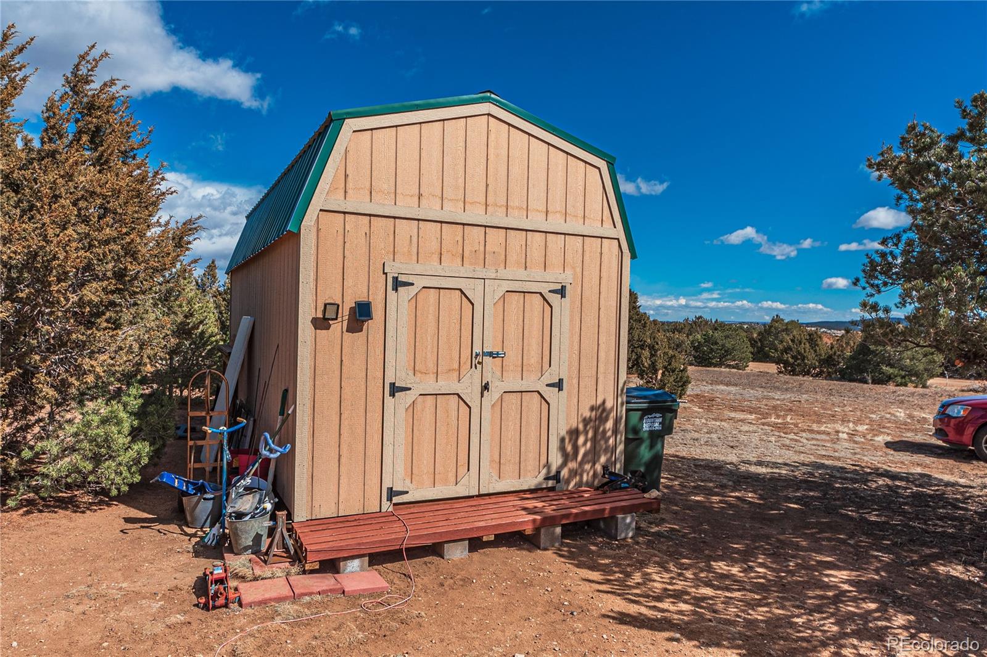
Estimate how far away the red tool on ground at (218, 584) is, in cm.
365.8
